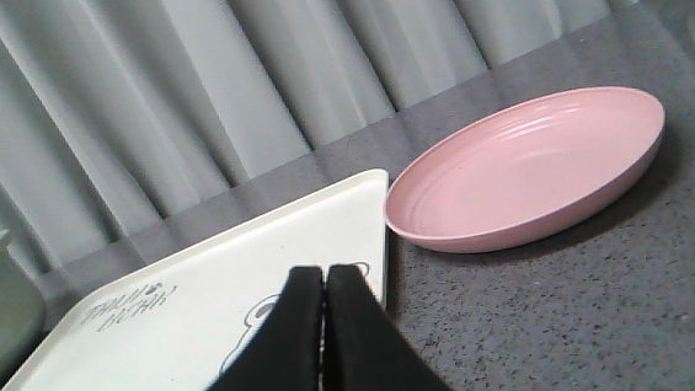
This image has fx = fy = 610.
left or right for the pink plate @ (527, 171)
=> right
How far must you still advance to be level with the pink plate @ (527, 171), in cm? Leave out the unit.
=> 31.2
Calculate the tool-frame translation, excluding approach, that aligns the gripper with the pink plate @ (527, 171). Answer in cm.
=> 15.1 to the right and 9.9 down
